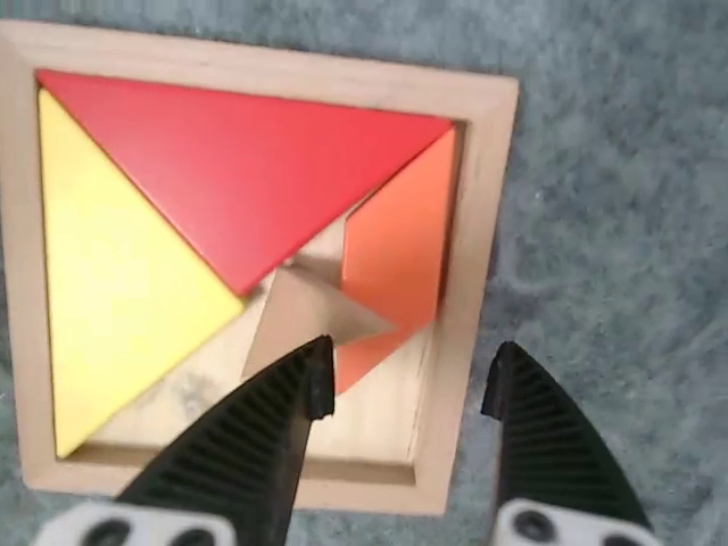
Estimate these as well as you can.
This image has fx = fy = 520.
Prompt: Depth to the square wooden tray @ <472, 228>, please. In metres, please.
Response: About 0.140 metres.

Prompt: What's the 3D distance the square wooden tray @ <472, 228> to the yellow triangle @ <113, 263>? In metres, please.
Response: About 0.097 metres.

Prompt: Verify: the spot at <471, 192> has smaller depth from the camera than the spot at <348, 448>.
Response: Yep.

Prompt: Depth reading at the spot at <336, 79>? In metres, please.
Response: About 0.128 metres.

Prompt: i need the depth for the pale wood-coloured triangle @ <300, 320>
In metres, please.
Response: About 0.144 metres.

Prompt: Say the depth of the orange parallelogram @ <398, 256>. In metres, please.
Response: About 0.141 metres.

